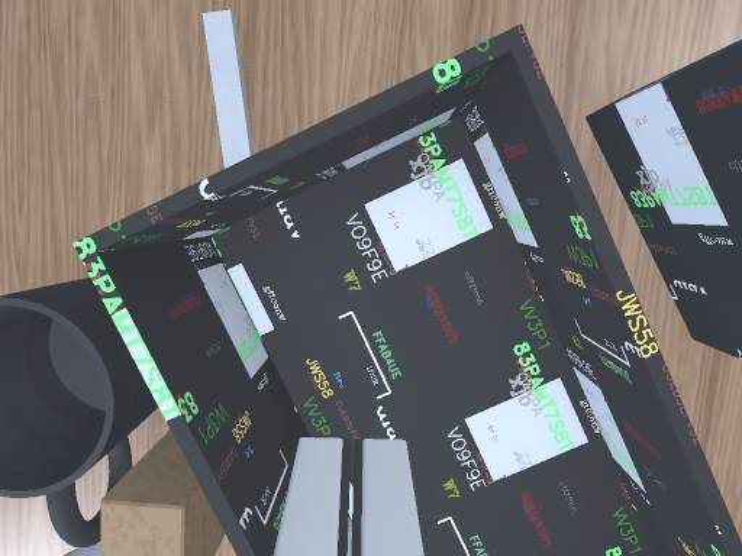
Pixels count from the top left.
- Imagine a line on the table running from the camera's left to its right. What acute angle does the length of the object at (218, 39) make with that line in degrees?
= 83
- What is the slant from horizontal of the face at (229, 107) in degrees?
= 0
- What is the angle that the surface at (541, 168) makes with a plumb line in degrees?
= 0
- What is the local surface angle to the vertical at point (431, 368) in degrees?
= 90
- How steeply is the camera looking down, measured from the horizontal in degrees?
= 83
